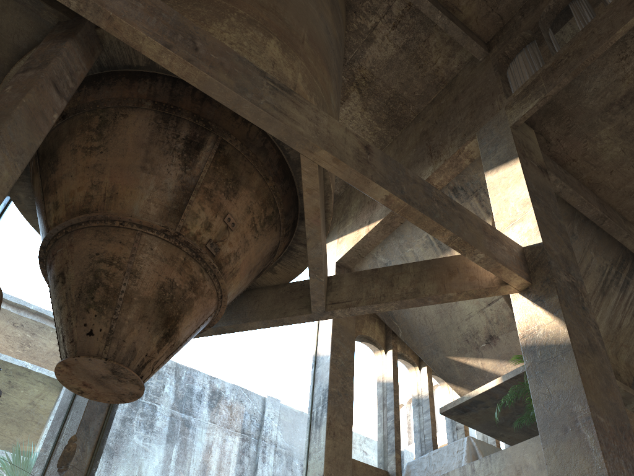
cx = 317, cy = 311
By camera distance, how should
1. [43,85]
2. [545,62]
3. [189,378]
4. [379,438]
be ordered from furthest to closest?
[189,378] > [379,438] > [545,62] > [43,85]

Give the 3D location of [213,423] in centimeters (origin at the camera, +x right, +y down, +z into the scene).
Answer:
(-948, 1017, 4975)

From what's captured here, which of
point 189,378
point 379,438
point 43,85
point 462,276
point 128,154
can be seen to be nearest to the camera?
point 43,85

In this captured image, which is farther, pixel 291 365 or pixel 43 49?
pixel 291 365

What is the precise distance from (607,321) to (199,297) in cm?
891

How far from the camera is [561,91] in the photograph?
8.54 m

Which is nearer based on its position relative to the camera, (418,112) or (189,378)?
(418,112)

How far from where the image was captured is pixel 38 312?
1591 inches

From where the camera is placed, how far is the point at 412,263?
7.41 metres

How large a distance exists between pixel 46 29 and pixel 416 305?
16.8 feet

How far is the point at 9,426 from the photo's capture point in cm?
4154

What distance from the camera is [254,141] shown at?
19.3 feet

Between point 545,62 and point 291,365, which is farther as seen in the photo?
point 291,365

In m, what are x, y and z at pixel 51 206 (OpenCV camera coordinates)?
(-2.71, -1.07, 5.54)

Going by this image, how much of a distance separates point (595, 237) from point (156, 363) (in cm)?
893

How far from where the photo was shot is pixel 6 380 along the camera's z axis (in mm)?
39230

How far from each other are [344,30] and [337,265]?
4.54 m

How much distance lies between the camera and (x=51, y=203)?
553 centimetres

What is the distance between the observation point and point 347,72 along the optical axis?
10790 millimetres

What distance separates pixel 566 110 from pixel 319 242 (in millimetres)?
5273

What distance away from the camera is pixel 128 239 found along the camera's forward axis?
203 inches

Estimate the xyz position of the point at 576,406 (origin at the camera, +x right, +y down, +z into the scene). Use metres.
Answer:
(2.61, 0.96, 5.47)

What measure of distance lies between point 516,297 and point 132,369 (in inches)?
181
